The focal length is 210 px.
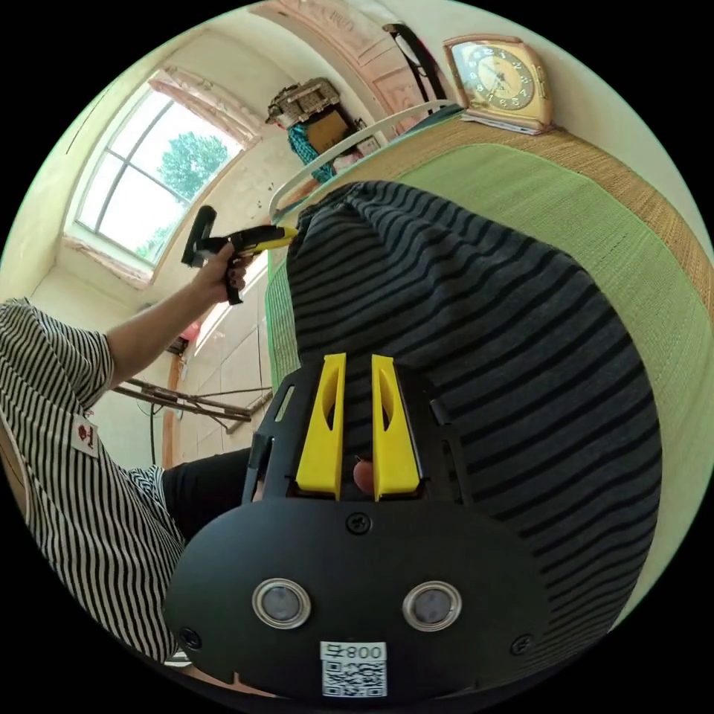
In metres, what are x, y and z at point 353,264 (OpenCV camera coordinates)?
(-0.008, -0.112, 0.222)

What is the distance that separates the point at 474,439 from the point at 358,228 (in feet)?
0.855

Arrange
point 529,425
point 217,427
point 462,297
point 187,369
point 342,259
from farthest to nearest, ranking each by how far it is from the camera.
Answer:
1. point 187,369
2. point 217,427
3. point 342,259
4. point 462,297
5. point 529,425

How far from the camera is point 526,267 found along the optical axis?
0.394ft

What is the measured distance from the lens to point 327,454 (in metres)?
0.067

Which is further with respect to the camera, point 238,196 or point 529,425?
point 238,196

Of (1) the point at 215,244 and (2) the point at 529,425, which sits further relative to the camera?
(1) the point at 215,244

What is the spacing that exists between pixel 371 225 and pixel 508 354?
0.216 metres

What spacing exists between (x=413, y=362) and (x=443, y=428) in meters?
0.085

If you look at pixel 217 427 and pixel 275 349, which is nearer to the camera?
pixel 275 349

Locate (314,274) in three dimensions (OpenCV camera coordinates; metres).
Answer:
(-0.055, -0.106, 0.235)

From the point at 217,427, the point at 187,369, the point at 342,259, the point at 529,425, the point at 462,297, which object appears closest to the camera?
the point at 529,425

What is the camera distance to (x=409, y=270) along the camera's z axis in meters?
0.182

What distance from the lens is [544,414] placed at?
0.104 meters

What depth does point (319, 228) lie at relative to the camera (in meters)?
0.246

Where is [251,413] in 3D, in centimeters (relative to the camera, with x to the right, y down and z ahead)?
(-52.2, 23.8, 90.1)

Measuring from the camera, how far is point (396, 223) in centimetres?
20.4

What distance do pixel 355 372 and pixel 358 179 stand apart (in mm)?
447

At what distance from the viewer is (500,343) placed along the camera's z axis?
133 millimetres

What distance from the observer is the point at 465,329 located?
0.479 ft

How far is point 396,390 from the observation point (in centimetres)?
9.3

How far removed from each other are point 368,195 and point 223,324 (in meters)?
1.718

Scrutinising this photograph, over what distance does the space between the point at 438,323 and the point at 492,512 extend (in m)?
0.143
